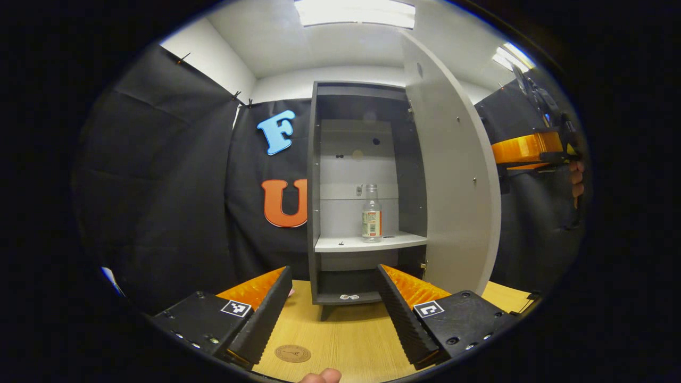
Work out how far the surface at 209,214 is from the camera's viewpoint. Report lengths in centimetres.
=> 70.8
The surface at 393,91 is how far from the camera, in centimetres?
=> 51.6
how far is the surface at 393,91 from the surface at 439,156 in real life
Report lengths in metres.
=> 0.355
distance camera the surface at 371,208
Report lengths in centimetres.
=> 49.7
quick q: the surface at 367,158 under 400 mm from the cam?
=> No.
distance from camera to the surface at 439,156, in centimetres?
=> 39.3
